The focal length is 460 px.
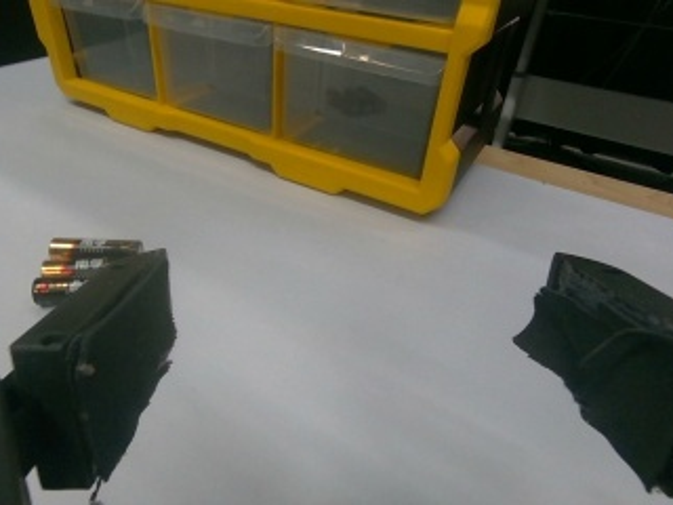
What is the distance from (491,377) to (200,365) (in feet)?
0.437

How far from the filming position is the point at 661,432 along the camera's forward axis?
7.1 cm

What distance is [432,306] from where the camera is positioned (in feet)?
0.819

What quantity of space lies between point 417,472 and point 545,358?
0.330ft

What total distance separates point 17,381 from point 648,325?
0.305 ft

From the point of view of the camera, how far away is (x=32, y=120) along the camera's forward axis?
0.400m

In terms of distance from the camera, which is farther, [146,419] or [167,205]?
[167,205]

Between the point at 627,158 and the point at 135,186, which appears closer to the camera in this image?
the point at 135,186

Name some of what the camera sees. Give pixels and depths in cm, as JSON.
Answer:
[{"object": "yellow drawer organizer", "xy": [284, 87], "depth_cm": 32.2}]

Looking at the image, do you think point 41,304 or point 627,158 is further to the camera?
point 627,158

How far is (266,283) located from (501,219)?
6.92 inches

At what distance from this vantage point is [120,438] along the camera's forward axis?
0.072 meters

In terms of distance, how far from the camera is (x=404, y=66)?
0.265 m

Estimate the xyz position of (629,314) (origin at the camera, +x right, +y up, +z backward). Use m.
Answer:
(0.047, -0.010, -0.076)

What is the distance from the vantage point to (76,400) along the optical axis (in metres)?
0.061

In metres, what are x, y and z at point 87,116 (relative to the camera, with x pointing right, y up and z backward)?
(-0.235, 0.128, -0.414)

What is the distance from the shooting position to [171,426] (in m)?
0.179

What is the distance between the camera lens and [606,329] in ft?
0.263
